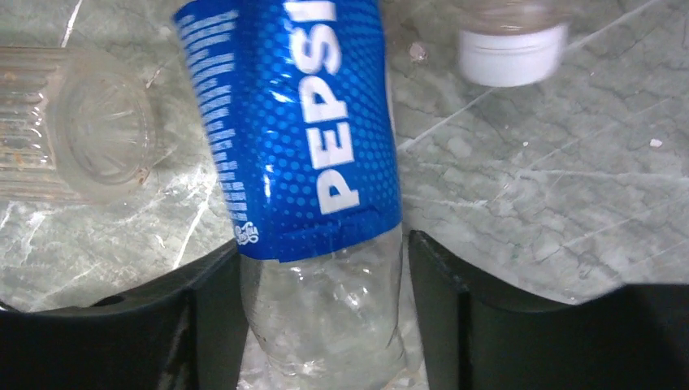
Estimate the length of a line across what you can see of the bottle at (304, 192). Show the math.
Real size ~ 5.4 cm
Endpoints: (226, 201), (398, 183)
Size in the image = sqrt((398 - 226)**2 + (201 - 183)**2) = 173 px
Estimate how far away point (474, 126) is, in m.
0.137
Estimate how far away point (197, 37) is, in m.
0.093
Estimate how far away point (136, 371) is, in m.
0.063
